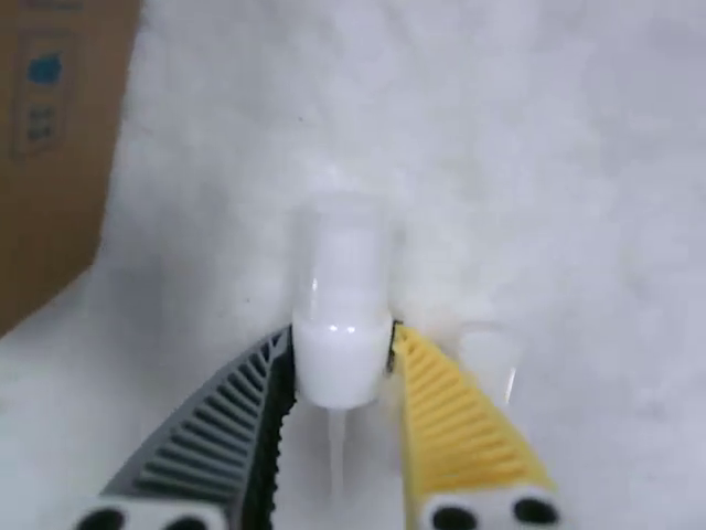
Could you estimate how far point 662,199 is from the camera? Answer: 11.8 centimeters.
Looking at this photo, is point 303,184 or point 432,405 farther from where the picture was taken? Answer: Point 303,184.
Camera distance of point 287,142? Answer: 12.3 centimeters.
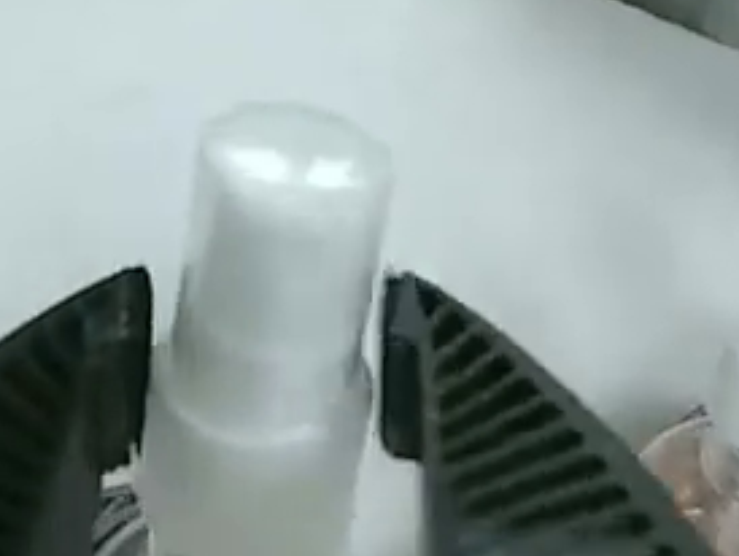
Could you estimate how far point 411,233 is from the camera? Answer: 42.0 centimeters.
Looking at this photo, is point 57,203 or point 176,387 farther from where the picture was taken? Answer: Point 57,203.
Camera distance of point 521,527? Answer: 9.7 centimeters.
